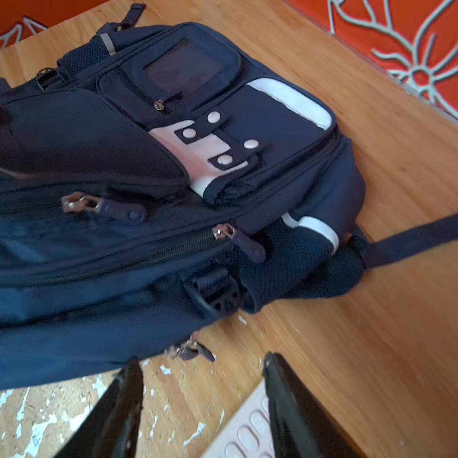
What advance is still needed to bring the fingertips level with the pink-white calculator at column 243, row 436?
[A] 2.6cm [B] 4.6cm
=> B
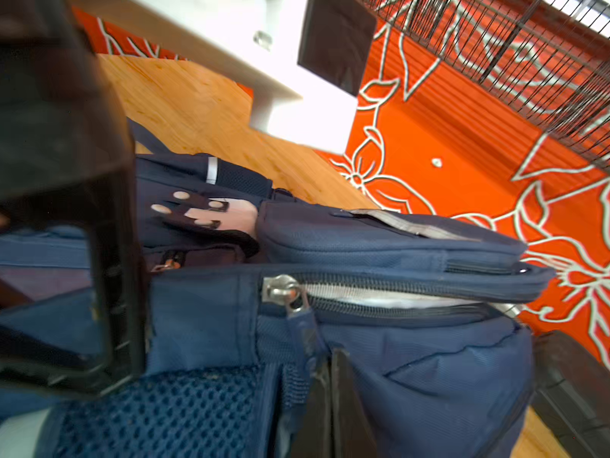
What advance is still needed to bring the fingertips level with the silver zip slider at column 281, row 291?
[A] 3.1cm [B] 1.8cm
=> A
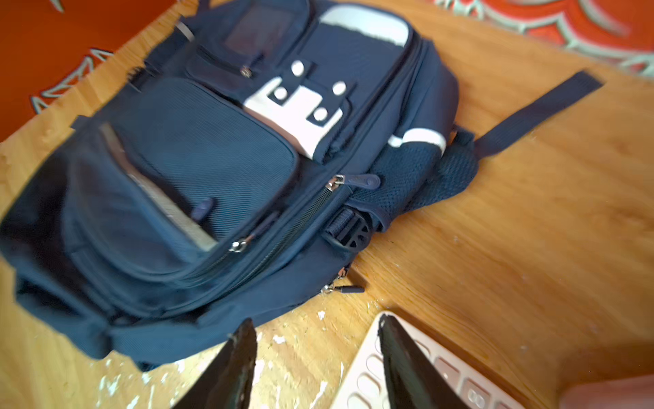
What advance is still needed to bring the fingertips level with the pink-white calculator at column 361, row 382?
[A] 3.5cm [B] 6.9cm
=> A
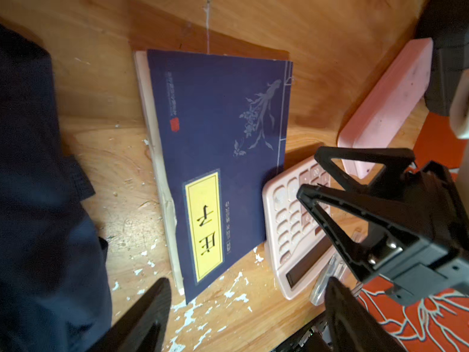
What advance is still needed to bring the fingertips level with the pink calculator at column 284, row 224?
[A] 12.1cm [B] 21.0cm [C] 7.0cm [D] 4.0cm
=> A
